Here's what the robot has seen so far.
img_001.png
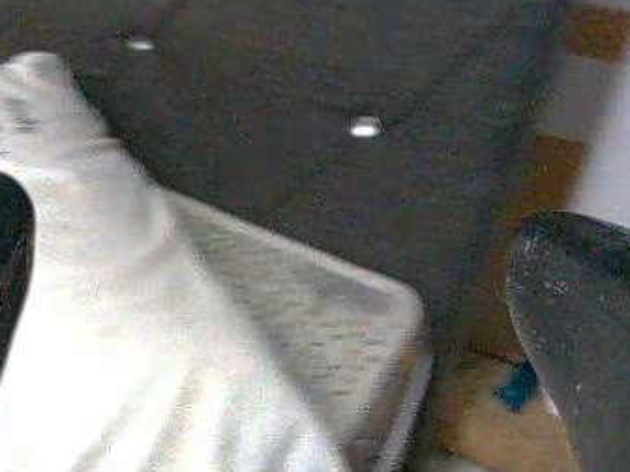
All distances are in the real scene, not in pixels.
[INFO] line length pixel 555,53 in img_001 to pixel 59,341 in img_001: 46.7 cm
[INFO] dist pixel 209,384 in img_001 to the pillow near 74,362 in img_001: 8.2 cm
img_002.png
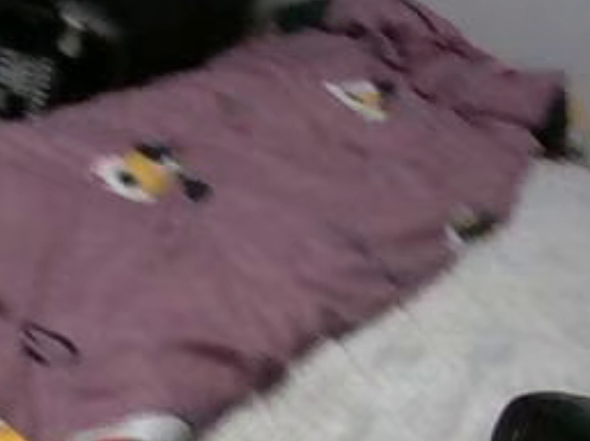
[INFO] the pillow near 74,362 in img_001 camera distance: 44.4 cm
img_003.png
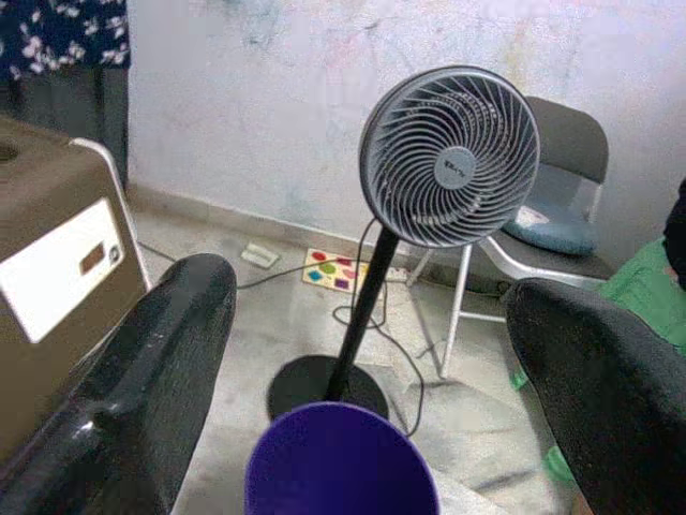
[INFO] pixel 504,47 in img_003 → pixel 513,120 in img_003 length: 76.2 cm
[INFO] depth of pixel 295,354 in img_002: 68.1 cm
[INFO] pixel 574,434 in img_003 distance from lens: 7.5 cm
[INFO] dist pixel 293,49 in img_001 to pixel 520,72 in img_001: 20.8 cm
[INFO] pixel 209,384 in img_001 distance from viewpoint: 46.7 cm
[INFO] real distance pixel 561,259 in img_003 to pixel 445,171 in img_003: 67.8 cm
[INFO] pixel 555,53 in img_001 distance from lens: 65.9 cm
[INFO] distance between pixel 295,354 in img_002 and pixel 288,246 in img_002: 16.0 cm
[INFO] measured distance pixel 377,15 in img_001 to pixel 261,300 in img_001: 28.5 cm
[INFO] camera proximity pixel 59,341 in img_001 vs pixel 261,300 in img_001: Pixel 59,341 in img_001
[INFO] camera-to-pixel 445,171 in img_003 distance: 62.1 cm
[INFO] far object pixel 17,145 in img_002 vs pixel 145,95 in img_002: Pixel 145,95 in img_002
